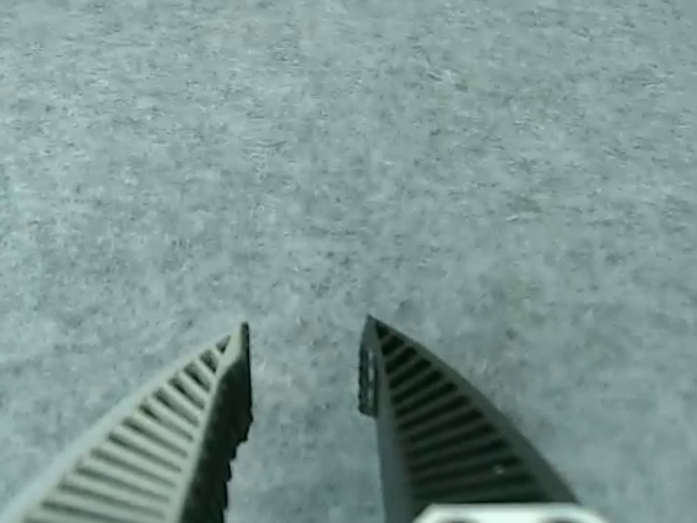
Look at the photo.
Query: Could you estimate how far the grey desk @ (320, 97) is from the camera? Use a full sentence.
Result: The depth of the grey desk @ (320, 97) is 0.281 m.
Query: Order point (638, 173) and point (160, 457) by distance to the camera: which is closest? Use a full sentence.
Result: Looking at point (638, 173) and point (160, 457), the camera sits closer to point (160, 457).
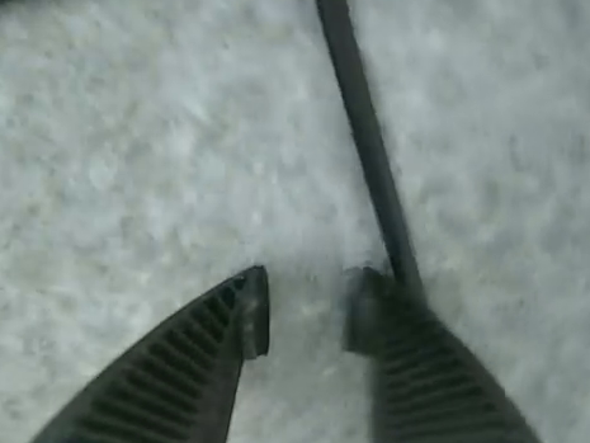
Query: Could you estimate how far point (132, 39) is from the camera? Use a full sentence.
Result: The depth of point (132, 39) is 0.103 m.
